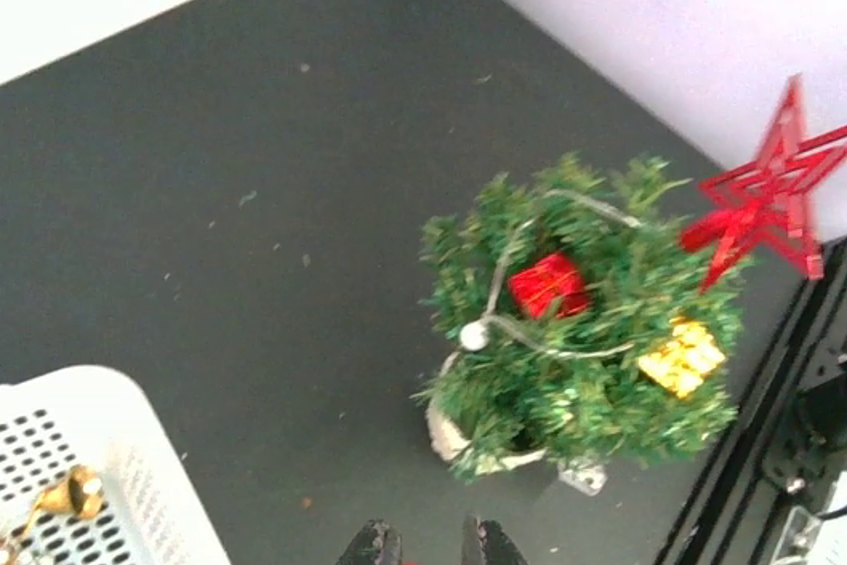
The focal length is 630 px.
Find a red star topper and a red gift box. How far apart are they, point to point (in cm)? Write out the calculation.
Red star topper: pixel (761, 199), depth ≈ 24.4 cm
Red gift box: pixel (551, 279), depth ≈ 33.3 cm
Difference across the image ≈ 6.9 cm
Depth difference = 33.3 - 24.4 = 8.9 cm
Straight-line distance = √(difference across the image² + depth difference²) = √(6.9² + 8.9²) = 11.3 cm
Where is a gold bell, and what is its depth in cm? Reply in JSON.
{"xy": [74, 495], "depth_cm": 41.6}
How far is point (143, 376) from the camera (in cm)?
48.3
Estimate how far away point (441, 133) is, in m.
0.681
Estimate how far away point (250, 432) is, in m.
0.486
